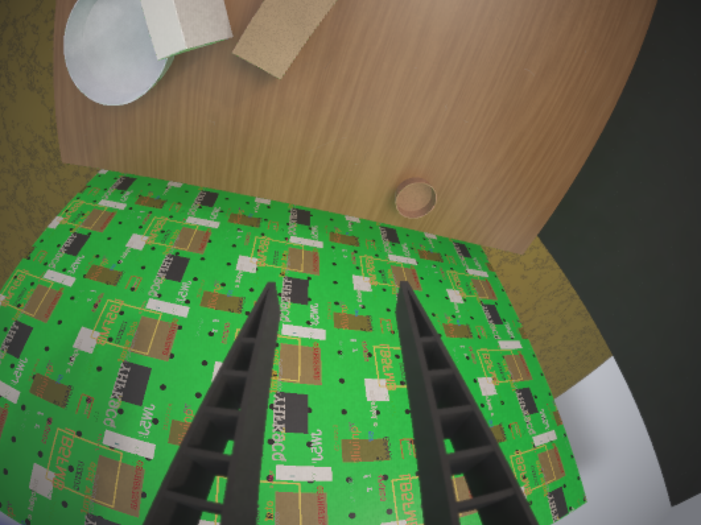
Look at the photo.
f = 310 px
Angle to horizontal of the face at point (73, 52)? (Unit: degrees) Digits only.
82
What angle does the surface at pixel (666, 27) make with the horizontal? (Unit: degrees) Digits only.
90
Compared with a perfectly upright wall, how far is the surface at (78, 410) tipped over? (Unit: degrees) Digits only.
0
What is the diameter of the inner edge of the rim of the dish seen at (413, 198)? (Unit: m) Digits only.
0.05
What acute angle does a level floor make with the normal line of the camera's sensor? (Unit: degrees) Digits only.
46
